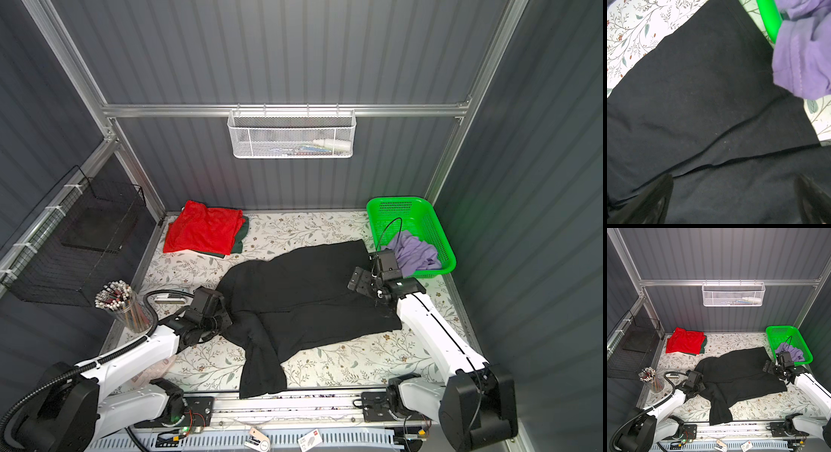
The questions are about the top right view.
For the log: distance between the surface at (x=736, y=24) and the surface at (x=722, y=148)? 21.1 centimetres
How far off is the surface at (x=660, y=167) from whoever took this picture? 27.9 centimetres
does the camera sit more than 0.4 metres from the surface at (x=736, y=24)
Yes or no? No
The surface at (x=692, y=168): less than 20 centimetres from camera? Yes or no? No
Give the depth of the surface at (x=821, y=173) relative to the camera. 15.4 centimetres
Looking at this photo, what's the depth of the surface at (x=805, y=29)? 8.3 centimetres
